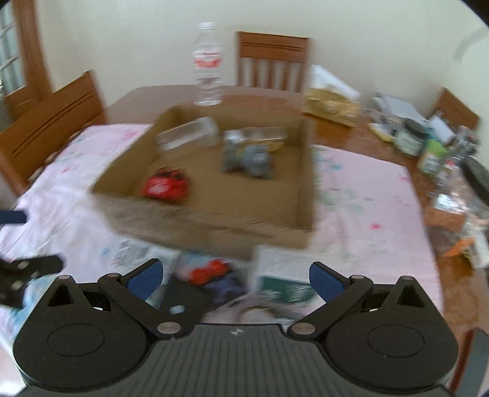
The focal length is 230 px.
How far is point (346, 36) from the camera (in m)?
0.840
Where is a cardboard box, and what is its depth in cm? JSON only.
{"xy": [235, 196], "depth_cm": 30.1}
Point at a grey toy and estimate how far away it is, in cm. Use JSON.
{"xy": [255, 160], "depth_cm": 30.5}
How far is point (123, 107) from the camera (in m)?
0.555
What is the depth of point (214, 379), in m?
0.038
